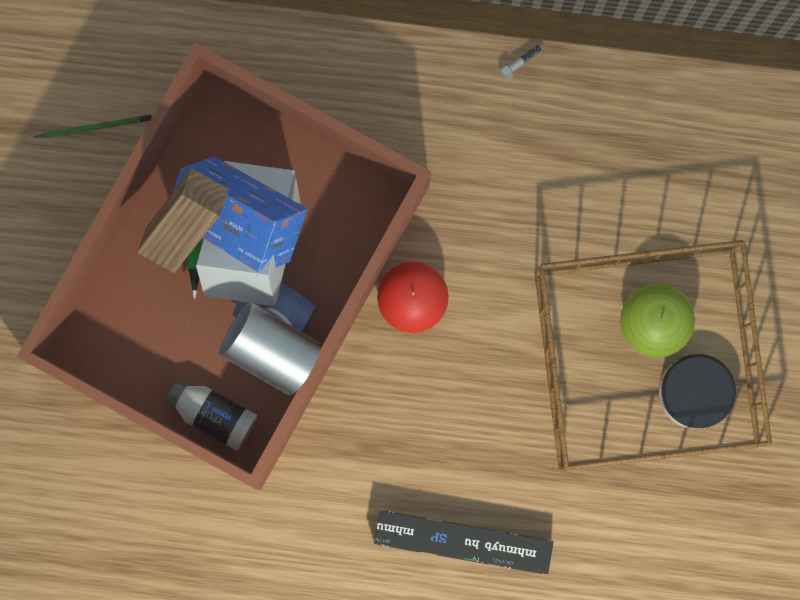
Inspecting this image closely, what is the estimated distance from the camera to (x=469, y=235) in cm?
265.2

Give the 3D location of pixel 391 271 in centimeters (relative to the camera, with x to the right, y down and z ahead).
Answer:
(-1.0, -3.2, 259.3)

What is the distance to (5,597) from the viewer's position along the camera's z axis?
8.575 feet

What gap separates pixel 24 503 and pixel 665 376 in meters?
0.75

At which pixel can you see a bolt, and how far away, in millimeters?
[518,62], 2657 millimeters

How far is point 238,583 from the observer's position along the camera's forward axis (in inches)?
102.99

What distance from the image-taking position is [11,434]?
2630mm

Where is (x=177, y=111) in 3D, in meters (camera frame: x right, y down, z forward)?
(-0.252, -0.214, 2.602)

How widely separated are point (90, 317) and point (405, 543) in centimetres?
44.7

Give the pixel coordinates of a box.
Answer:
(464, 542)

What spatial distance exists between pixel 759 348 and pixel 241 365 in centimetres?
57.5

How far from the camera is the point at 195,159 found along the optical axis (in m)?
2.66

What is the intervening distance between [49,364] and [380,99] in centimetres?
49.5

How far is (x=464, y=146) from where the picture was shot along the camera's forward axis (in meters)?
2.66

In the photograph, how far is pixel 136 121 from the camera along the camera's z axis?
265.6 cm

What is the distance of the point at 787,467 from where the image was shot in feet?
8.63
